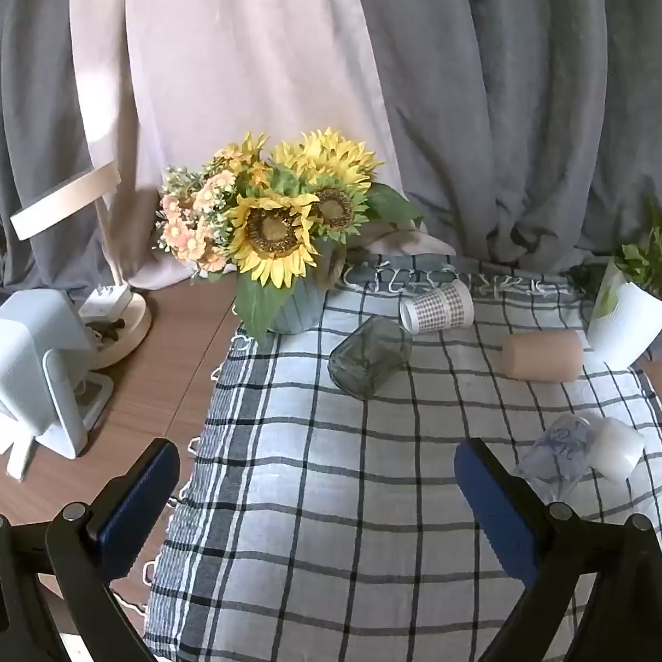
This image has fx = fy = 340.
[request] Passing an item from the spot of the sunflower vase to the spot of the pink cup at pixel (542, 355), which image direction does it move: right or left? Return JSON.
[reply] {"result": "right"}
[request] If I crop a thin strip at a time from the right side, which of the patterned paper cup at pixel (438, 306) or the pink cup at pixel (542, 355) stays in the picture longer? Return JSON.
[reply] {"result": "the patterned paper cup"}
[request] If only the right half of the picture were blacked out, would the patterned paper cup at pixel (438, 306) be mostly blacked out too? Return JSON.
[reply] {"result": "yes"}
